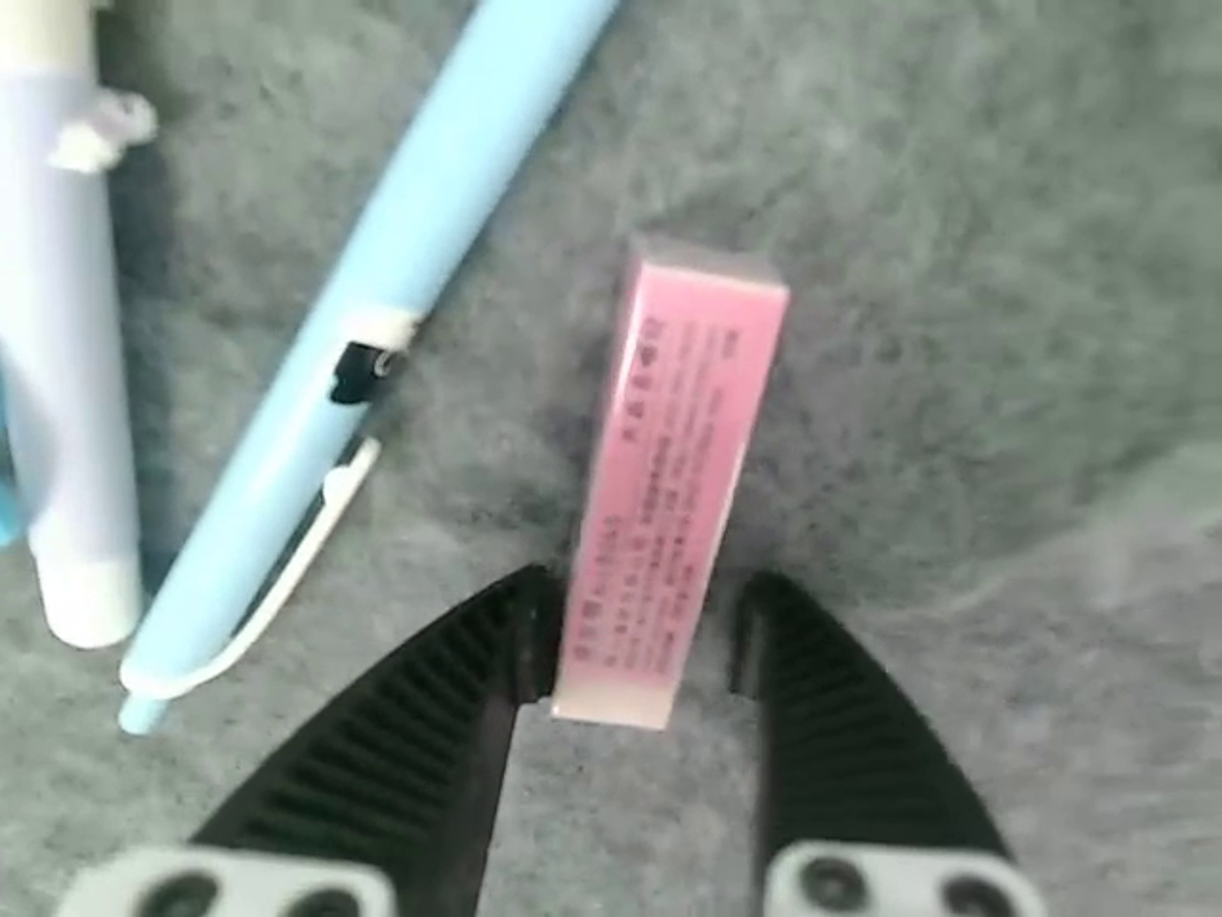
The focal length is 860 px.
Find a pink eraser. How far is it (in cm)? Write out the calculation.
Location: (673, 505)
Endpoints: (590, 474), (731, 501)
Apparent size = √((731 - 590)² + (501 - 474)²) = 144 px
Real size ≈ 1.7 cm
Distance from the camera = focal length · real size / apparent size = 860 · 1.7 / 144 = 10.2 cm
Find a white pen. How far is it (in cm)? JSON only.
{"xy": [56, 344], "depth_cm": 9.5}
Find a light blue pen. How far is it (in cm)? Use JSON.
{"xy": [382, 323], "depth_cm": 9.4}
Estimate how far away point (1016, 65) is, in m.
0.088
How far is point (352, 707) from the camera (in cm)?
9.6
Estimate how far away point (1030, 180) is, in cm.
9.3
